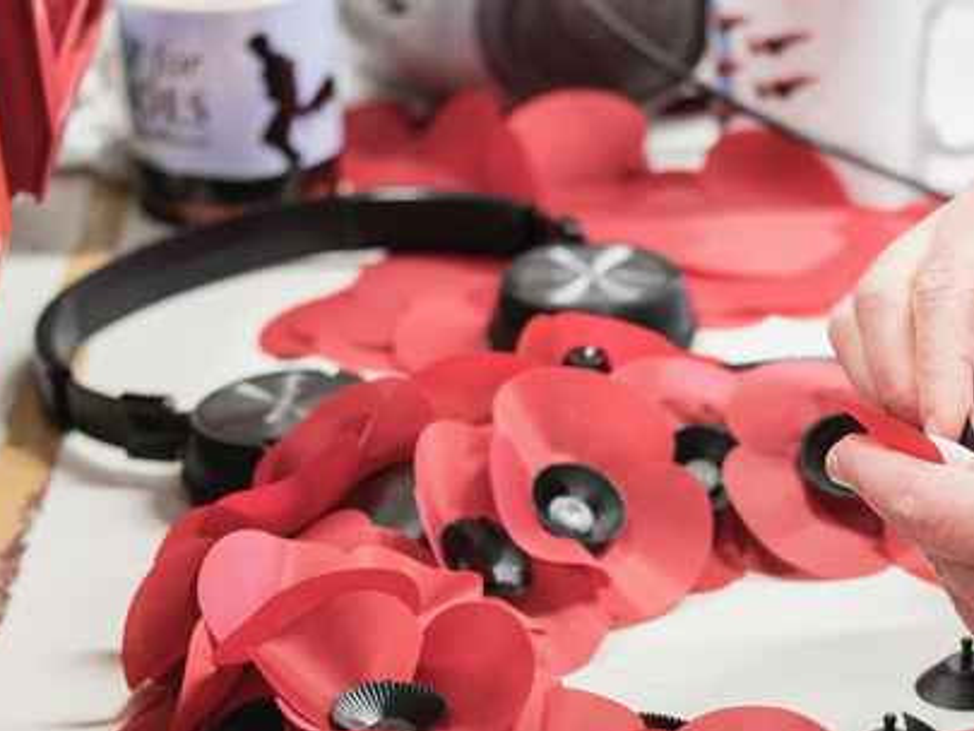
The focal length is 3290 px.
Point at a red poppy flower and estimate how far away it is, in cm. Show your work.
Location: (376, 657)
Opposite edges: (205, 604), (527, 700)
Size in pixels = sqrt((527 - 205)**2 + (700 - 604)**2) = 336 px
Actual size ~ 10.2 cm
Distance from the camera = focal length * actual size / size in pixels = 3290 * 10.2 / 336 = 99.9 cm
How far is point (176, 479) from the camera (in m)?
1.191
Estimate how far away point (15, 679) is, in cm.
106.0
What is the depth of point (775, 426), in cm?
116.3
